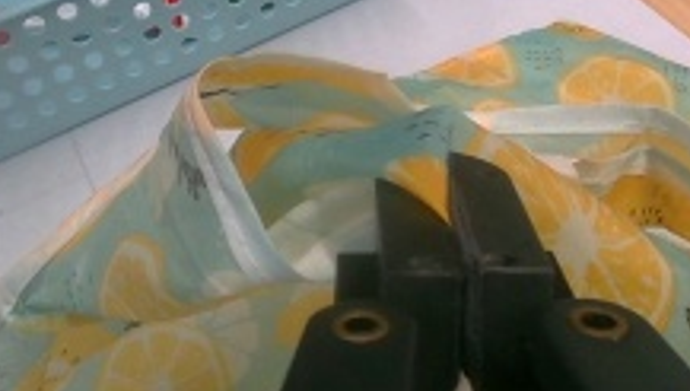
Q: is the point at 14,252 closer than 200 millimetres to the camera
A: No
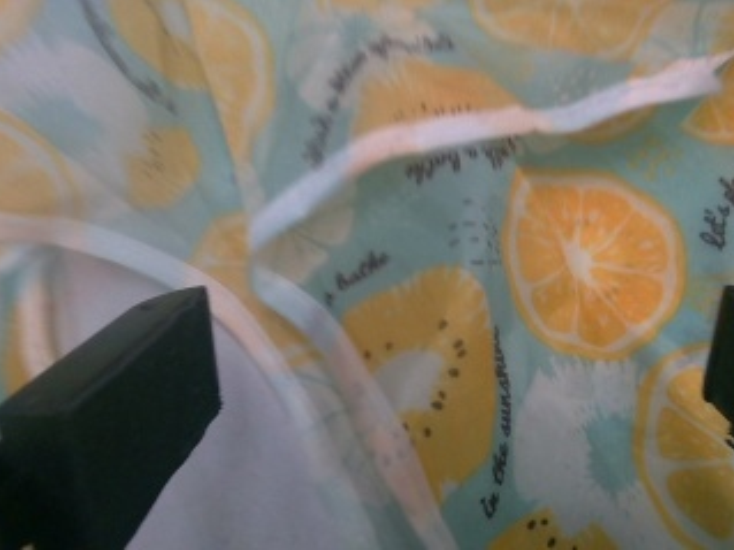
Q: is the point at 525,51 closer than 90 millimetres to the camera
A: No
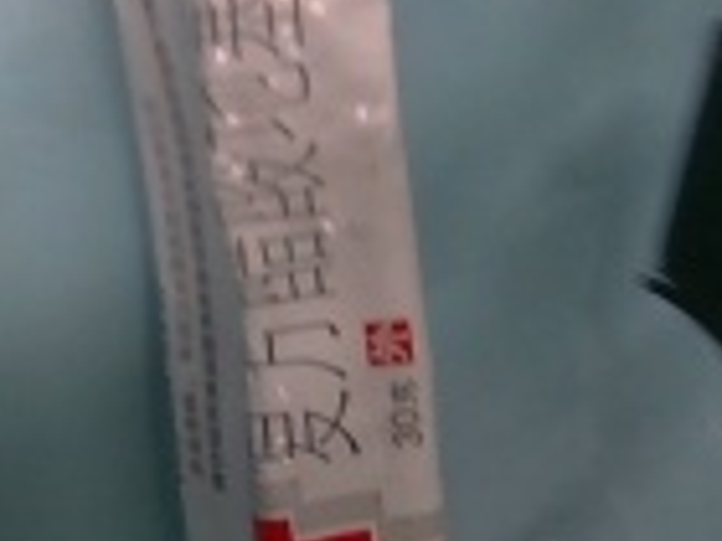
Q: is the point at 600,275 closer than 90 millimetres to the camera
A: No
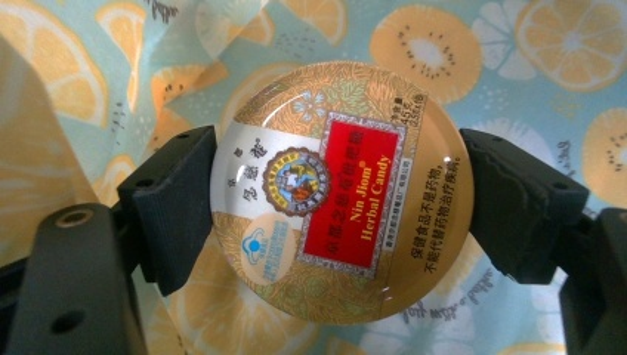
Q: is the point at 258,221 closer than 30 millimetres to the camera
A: No
